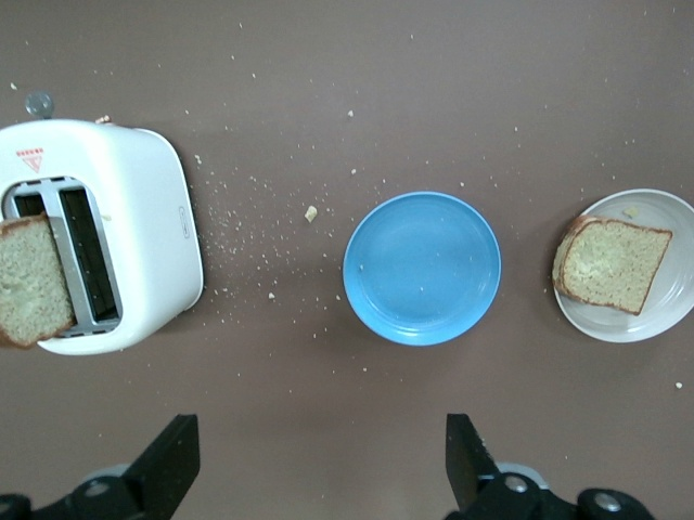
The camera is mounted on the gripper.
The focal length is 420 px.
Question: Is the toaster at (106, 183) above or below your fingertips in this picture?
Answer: above

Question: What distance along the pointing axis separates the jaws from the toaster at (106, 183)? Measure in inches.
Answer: 8.6 inches

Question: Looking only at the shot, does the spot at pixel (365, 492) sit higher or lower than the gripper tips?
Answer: lower

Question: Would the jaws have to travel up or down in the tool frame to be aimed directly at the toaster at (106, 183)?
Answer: up

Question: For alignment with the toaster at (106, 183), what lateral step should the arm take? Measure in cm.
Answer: left: 20.7 centimeters

